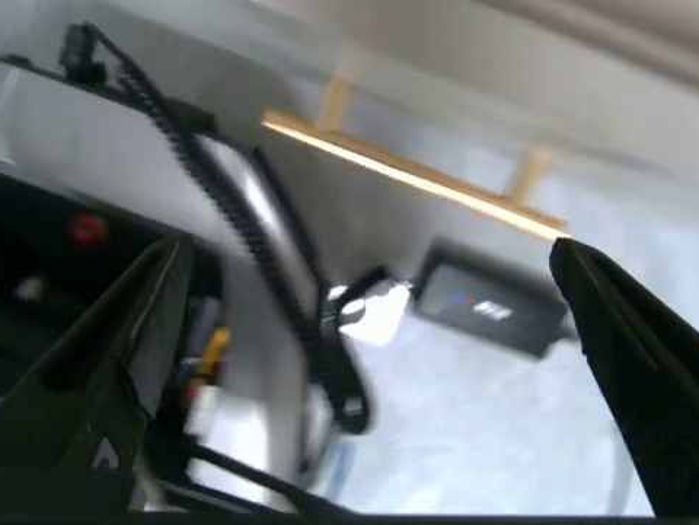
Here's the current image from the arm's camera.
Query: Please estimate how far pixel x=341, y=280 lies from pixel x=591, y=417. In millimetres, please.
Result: 453 millimetres
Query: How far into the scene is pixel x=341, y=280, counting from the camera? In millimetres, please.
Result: 738 millimetres
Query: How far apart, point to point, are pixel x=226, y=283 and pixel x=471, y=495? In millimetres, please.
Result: 635 millimetres
